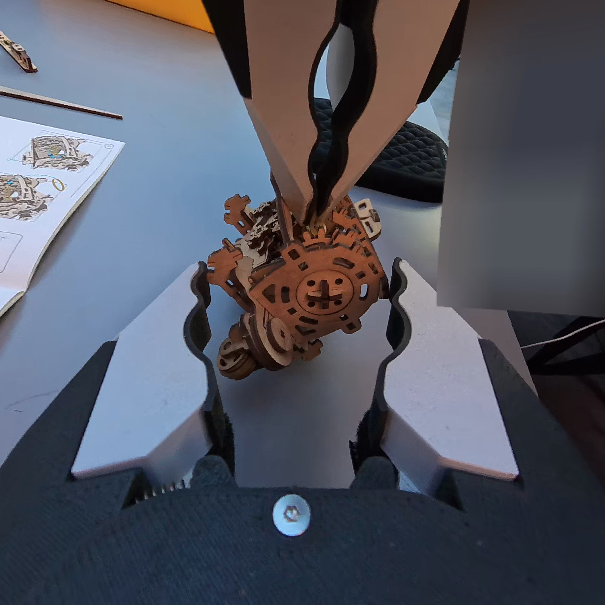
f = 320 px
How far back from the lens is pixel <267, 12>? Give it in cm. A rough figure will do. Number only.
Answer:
8
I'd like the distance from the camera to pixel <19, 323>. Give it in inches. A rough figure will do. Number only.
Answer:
6
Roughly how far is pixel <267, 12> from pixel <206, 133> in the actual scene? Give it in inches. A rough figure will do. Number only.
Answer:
9
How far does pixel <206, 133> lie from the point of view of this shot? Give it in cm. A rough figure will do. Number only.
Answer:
29
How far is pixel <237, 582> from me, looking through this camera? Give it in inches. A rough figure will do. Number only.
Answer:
2
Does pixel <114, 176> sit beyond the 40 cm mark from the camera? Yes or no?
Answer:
No.
